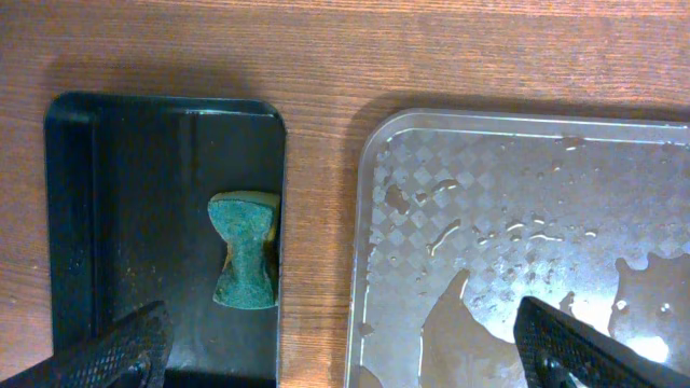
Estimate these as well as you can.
Input: How far am I from the tray at (x=519, y=205), measured at the fingertips? Report lengths in millimeters. No need to be exact. Tell me briefly.
Output: Around 244 mm to the tray at (x=519, y=205).
